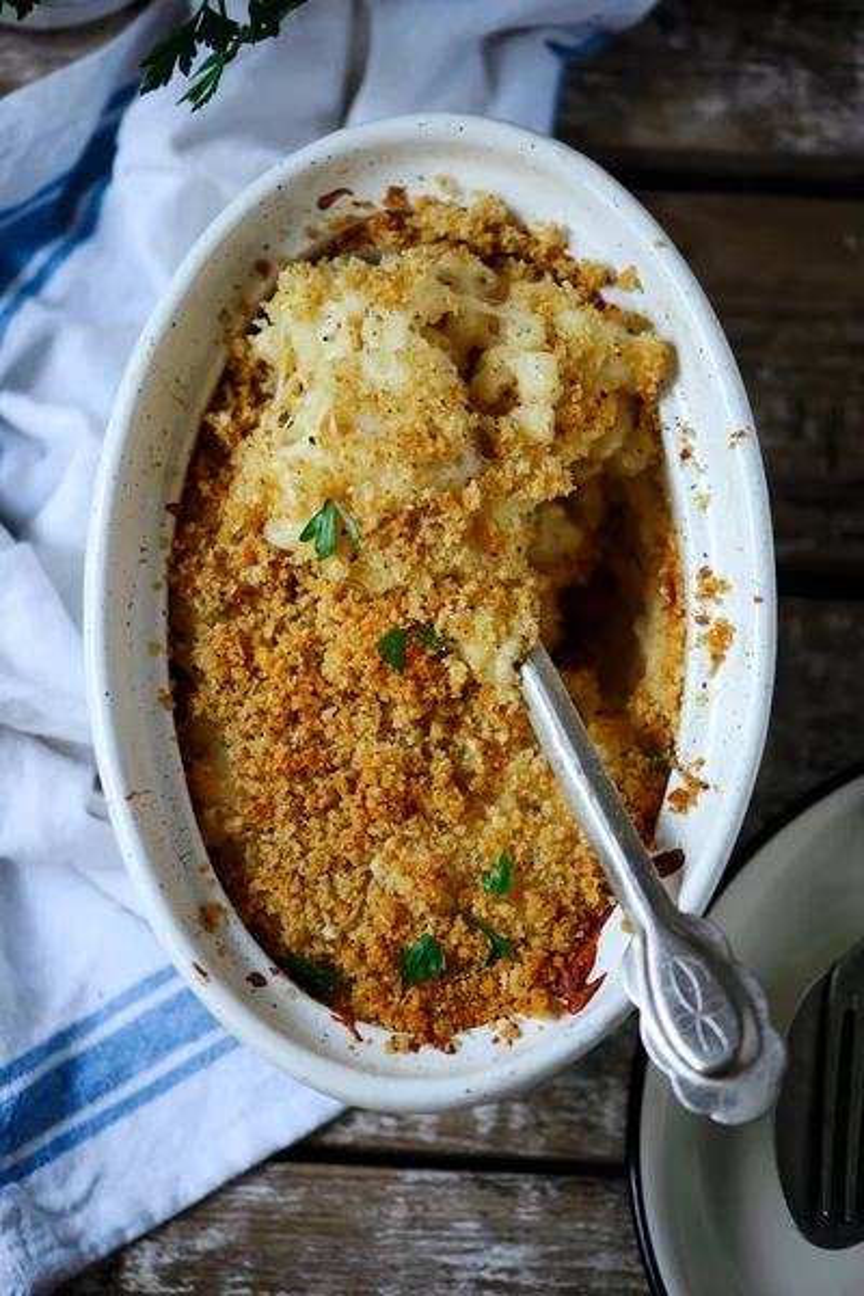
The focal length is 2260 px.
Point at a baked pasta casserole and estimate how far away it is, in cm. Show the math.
Pixel: (424, 612)
Endpoints: (398, 1046), (450, 204)
Size in pixels = √((450 - 398)² + (1046 - 204)²) = 844 px
Physical size ≈ 22.3 cm
Depth = focal length × physical size / size in pixels = 2260 × 22.3 / 844 = 59.7 cm
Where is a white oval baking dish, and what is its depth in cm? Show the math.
Pixel: (145, 538)
Endpoints: (335, 1091), (482, 124)
Size in pixels = √((482 - 335)² + (1091 - 124)²) = 978 px
Physical size ≈ 25.9 cm
Depth = focal length × physical size / size in pixels = 2260 × 25.9 / 978 = 59.9 cm
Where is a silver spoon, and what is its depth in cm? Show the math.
Pixel: (664, 942)
Endpoints: (340, 255), (754, 1117)
Size in pixels = √((754 - 340)² + (1117 - 255)²) = 956 px
Physical size ≈ 23.4 cm
Depth = focal length × physical size / size in pixels = 2260 × 23.4 / 956 = 55.3 cm
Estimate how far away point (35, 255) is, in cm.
69.5
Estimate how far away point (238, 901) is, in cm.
60.7
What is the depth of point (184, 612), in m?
0.611
